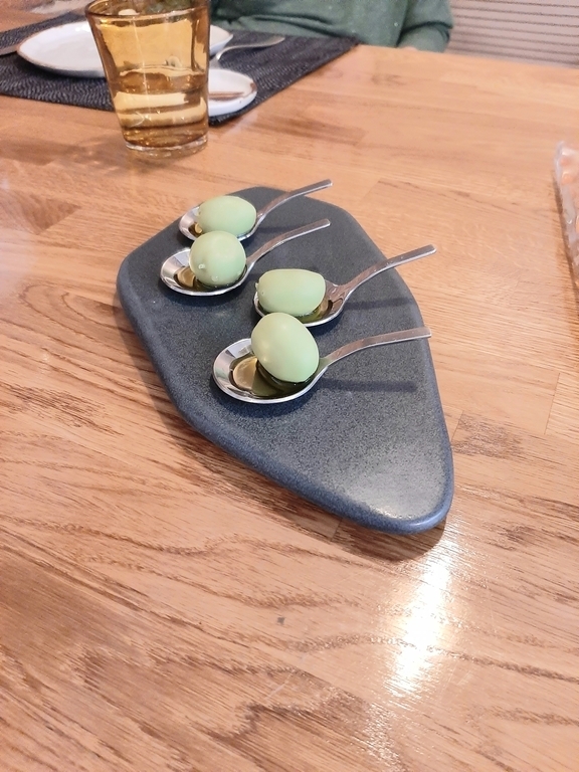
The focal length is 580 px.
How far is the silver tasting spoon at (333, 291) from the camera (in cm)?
28.0
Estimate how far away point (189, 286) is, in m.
0.29
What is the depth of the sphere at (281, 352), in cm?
23.9
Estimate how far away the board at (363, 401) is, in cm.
29.5
